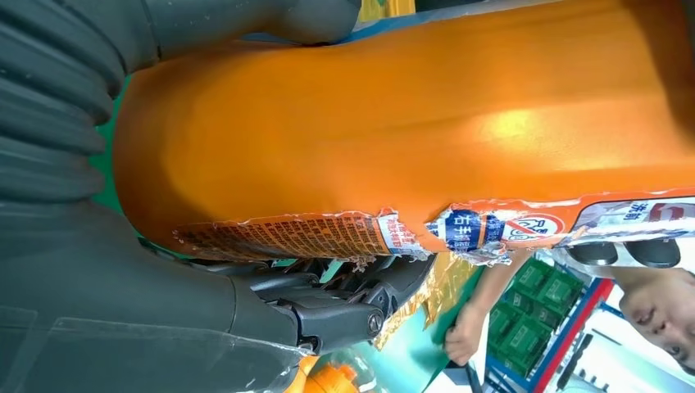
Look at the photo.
The point at (474,329) sits 2.1 ft from the camera.
In camera coordinates, the point at (515,376) has a depth of 7.4 ft.
From the point at (474,329) to the point at (515,376) it is 6.7 ft.
